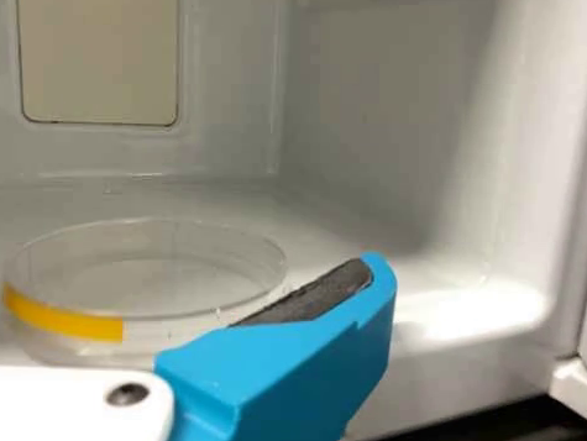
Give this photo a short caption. Blue gripper beside a clear round dish
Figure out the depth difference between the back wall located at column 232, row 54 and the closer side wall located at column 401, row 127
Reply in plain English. Something like 107 mm.
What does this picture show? A blue gripper finger with a dark pad is next to a clear round dish with a yellow strip on its side, inside a white box-like compartment.
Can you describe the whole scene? The view is into a white, glossy compartment with a beige rounded panel on its back wall. A clear, shallow round dish with a yellow strip on its side sits on the floor at the left. A blue gripper finger with a dark pad reaches in from the bottom, next to a white part with a dark screw.
